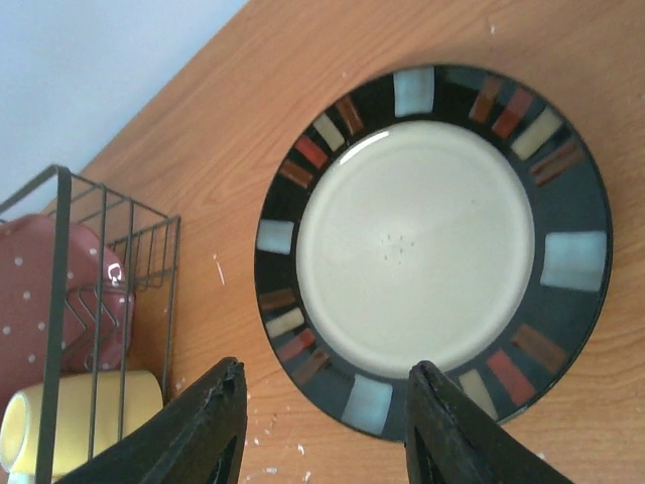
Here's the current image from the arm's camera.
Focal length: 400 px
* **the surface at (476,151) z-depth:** 22.6cm
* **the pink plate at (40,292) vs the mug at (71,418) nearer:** the mug
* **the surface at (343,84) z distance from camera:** 31.5cm
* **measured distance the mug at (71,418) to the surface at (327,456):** 20.2cm
